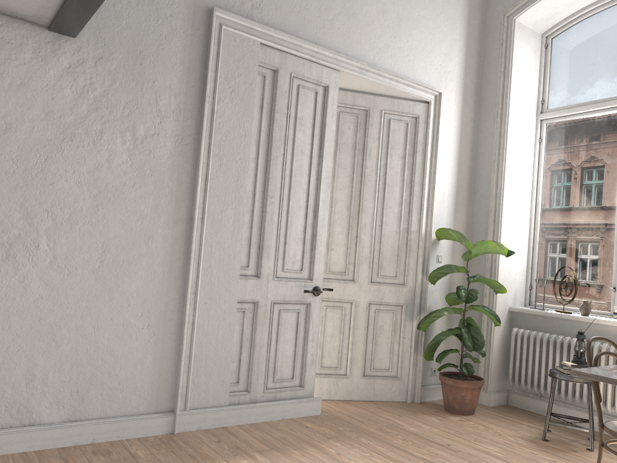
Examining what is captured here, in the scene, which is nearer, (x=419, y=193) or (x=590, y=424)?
(x=590, y=424)

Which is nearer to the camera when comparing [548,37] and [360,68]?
[360,68]

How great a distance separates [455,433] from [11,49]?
13.0 ft

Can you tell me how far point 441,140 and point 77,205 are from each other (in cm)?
337

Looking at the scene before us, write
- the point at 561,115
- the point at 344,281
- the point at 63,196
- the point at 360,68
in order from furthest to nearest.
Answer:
the point at 561,115
the point at 344,281
the point at 360,68
the point at 63,196

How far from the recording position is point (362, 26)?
4552 mm

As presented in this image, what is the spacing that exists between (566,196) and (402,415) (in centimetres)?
263

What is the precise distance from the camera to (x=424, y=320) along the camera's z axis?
4.84m

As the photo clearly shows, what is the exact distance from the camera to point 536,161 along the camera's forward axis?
213 inches

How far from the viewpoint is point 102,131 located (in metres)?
3.32

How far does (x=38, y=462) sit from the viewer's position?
2.95 metres

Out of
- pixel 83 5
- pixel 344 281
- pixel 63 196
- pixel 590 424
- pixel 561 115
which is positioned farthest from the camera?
pixel 561 115

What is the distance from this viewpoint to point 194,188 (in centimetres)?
369

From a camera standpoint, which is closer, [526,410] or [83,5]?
[83,5]

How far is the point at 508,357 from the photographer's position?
521cm

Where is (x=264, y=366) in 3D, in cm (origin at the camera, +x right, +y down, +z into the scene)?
(-34, 99, 405)

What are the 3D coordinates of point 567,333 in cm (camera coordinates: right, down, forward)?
(232, 87, 478)

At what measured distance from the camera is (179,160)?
3.62m

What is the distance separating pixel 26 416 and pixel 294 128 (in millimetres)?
2673

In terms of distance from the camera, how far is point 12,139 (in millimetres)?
3041

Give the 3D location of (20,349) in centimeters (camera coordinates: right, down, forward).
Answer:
(-166, 66, 308)

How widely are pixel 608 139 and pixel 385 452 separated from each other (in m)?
3.48

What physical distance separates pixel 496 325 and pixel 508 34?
284 cm
